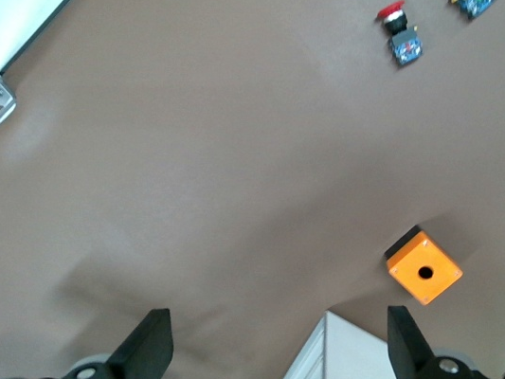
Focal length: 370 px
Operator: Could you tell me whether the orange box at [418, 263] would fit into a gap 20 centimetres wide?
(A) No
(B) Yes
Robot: B
